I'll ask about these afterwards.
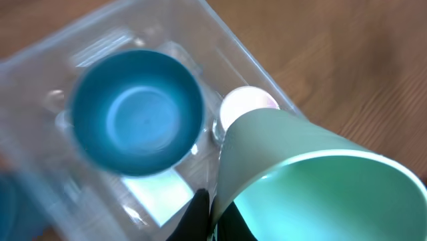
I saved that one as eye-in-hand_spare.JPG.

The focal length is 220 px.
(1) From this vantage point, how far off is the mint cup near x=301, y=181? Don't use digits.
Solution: Thirteen centimetres.
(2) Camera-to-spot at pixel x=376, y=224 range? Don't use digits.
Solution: Nine centimetres.
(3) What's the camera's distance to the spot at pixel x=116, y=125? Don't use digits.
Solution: Thirty-three centimetres.
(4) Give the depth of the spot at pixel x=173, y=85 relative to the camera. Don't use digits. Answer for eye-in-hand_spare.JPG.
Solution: Thirty-three centimetres.
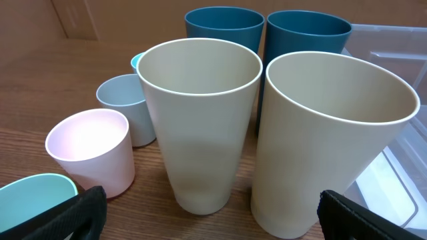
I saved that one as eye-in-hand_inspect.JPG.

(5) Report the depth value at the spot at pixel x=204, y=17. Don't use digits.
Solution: Twenty-seven centimetres.
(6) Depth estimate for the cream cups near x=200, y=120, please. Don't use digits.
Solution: Thirteen centimetres.
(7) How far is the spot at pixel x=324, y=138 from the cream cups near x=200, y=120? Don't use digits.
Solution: Seven centimetres.
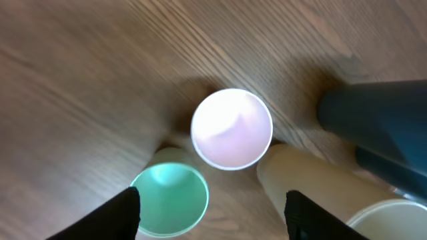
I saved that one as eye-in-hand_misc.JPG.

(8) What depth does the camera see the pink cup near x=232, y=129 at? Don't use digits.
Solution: Twenty-seven centimetres.
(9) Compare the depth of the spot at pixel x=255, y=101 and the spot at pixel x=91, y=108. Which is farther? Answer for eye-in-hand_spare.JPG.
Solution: The spot at pixel x=91, y=108.
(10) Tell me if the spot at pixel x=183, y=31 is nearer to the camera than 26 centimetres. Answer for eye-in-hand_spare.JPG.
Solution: No.
